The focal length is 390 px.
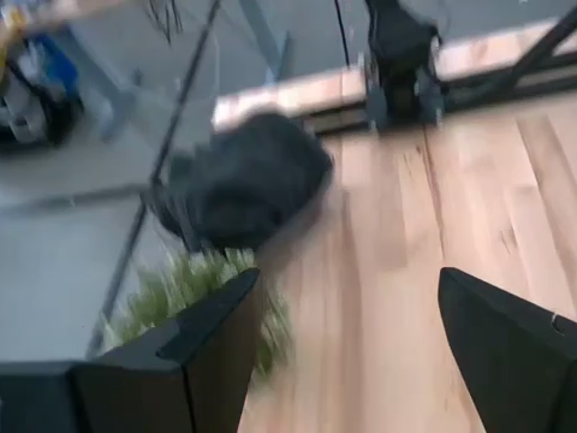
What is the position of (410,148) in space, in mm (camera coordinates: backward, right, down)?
(-633, 203, -113)

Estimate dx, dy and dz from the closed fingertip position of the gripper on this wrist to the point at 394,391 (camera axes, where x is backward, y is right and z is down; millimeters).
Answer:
(-335, 106, 184)

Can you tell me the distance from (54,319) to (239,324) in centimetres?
227.4

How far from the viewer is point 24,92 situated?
2789 mm

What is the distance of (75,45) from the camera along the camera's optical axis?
2659mm

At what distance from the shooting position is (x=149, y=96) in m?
2.931

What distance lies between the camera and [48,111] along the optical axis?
2944 millimetres

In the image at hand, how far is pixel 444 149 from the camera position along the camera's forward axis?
60.8cm

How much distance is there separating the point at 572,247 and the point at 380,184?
0.906 feet

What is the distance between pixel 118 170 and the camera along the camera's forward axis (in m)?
2.555

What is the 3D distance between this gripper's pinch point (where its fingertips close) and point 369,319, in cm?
42.0

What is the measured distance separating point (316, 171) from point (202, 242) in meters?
0.179

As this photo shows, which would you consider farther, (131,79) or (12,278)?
(131,79)

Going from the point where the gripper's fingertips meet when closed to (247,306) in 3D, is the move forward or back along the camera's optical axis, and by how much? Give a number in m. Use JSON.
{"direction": "back", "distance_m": 0.020}

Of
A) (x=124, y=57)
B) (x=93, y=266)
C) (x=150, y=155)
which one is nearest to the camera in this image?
(x=93, y=266)

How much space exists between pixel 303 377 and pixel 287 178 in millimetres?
259

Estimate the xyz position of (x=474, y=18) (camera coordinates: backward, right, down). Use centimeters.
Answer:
(-211.9, 105.0, -111.9)

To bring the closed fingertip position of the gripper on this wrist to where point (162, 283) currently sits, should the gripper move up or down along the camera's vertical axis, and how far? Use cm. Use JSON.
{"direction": "down", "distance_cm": 4.5}

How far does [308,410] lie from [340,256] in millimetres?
210

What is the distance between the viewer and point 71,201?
2.537m

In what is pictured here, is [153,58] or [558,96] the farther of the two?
[153,58]

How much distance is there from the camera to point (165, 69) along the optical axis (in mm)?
3074

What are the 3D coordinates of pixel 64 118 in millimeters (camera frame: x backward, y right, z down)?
(-3069, -1690, -741)

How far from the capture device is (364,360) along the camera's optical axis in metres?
0.475

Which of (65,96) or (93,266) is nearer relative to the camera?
(93,266)

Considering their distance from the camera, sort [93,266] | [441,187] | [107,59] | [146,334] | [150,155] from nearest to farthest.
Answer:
[146,334] < [441,187] < [93,266] < [150,155] < [107,59]

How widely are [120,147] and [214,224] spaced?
2.470 metres
